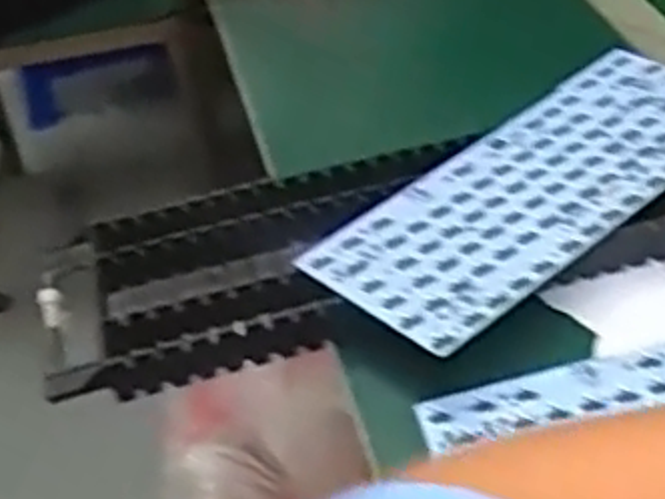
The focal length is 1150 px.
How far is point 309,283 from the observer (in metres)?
0.665

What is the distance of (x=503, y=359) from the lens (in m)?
0.637

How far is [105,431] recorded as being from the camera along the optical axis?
2242mm

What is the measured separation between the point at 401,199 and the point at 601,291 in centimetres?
13.3

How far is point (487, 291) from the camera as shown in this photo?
631mm

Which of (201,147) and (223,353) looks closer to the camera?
(223,353)

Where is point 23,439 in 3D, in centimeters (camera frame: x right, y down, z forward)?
(-56.2, 34.6, 216.6)

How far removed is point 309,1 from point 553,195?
1.354 feet

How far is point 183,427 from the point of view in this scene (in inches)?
43.42

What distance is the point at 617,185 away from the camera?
0.695 m

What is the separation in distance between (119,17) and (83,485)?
938 millimetres

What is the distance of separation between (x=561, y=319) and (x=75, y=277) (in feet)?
0.958

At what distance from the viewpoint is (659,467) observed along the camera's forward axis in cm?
32.5

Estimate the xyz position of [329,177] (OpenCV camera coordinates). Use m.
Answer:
(-0.002, -0.047, 0.757)

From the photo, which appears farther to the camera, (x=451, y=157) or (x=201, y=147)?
(x=201, y=147)

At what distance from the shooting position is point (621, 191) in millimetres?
689

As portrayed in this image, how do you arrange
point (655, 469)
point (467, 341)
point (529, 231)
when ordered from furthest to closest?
point (529, 231) → point (467, 341) → point (655, 469)

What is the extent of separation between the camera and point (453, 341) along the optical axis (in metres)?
0.604

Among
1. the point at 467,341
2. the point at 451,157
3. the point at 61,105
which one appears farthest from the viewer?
the point at 61,105

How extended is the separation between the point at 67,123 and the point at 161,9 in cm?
68.3

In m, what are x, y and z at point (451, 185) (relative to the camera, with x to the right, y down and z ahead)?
(0.074, -0.040, 0.712)

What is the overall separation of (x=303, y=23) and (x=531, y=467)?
731 mm

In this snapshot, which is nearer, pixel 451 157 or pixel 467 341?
pixel 467 341
